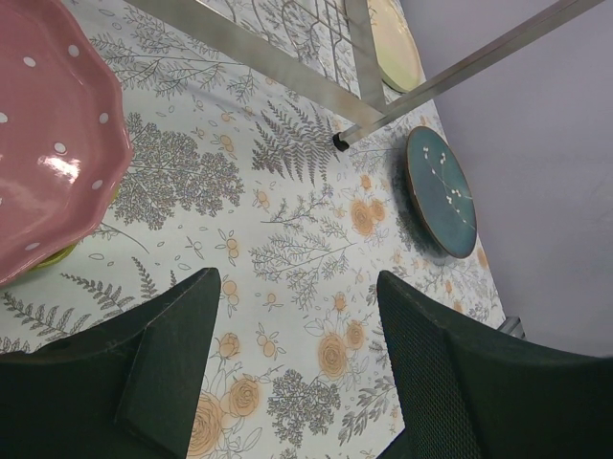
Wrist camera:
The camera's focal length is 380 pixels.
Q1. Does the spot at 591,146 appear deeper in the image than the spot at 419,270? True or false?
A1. true

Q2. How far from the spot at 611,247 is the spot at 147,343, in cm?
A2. 76.9

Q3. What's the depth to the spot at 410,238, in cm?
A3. 52.5

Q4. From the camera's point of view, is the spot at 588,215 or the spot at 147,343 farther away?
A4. spot at 588,215

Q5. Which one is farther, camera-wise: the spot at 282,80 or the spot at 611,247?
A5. spot at 611,247

